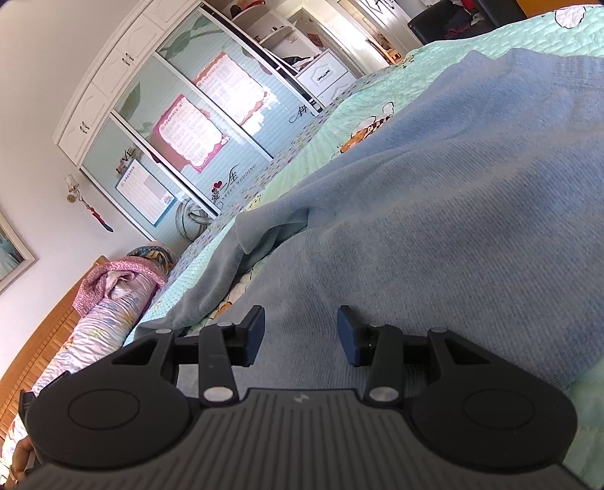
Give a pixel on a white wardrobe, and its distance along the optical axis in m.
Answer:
(125, 68), 1.813 m

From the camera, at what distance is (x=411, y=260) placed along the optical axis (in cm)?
12.6

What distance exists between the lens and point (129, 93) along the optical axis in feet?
6.406

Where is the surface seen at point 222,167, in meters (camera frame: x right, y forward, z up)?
(-0.714, 2.345, 0.683)

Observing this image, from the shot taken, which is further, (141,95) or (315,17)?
(315,17)

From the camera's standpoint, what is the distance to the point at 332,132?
24.56 inches

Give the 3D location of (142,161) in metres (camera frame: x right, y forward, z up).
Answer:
(-1.525, 2.262, 0.794)

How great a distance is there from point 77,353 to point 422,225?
140.3 centimetres

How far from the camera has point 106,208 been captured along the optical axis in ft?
7.561

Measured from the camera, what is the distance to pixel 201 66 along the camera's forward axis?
6.347 feet

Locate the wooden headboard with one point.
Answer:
(38, 332)

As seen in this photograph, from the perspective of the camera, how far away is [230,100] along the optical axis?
6.877ft

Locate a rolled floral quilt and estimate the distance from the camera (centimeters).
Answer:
(113, 302), 120.4 centimeters

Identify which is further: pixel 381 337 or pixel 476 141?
pixel 476 141

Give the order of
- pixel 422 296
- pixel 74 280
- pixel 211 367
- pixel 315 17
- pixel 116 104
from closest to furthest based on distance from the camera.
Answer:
pixel 211 367
pixel 422 296
pixel 74 280
pixel 116 104
pixel 315 17

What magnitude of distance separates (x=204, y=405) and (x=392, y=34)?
3.206 metres

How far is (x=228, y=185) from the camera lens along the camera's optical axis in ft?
7.945

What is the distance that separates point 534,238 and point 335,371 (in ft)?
0.327

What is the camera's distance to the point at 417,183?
0.154m

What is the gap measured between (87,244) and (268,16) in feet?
8.909
